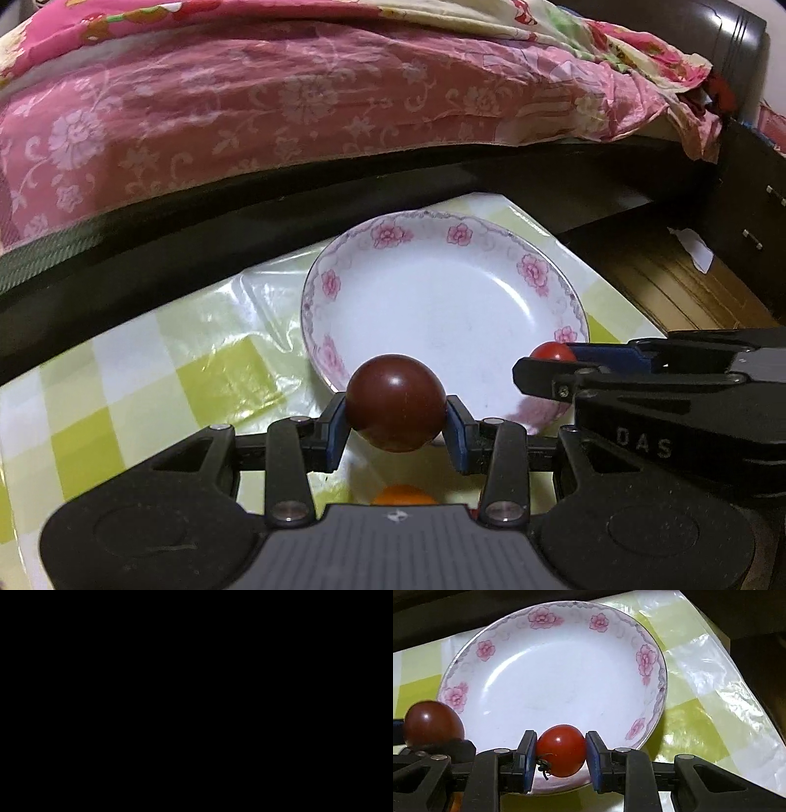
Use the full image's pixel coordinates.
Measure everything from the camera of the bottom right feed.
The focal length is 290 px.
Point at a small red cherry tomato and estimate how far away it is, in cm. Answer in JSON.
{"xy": [561, 750], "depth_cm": 13.2}
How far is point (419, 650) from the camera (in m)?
0.313
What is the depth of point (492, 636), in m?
0.270
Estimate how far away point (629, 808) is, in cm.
6.3
